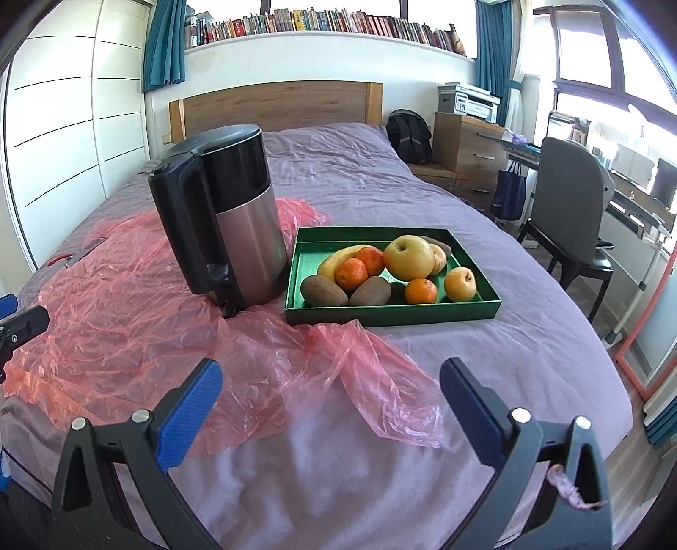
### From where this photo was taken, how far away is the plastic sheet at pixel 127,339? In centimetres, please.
28.0 centimetres.

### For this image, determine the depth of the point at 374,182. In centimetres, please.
The camera is 81.4 centimetres from the point at 374,182.

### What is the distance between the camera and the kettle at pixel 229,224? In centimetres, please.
It's about 28.1 centimetres away.

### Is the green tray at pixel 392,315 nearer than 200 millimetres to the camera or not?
no

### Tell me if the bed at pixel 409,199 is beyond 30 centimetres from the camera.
yes

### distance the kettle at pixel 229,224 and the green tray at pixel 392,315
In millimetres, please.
About 225 millimetres.

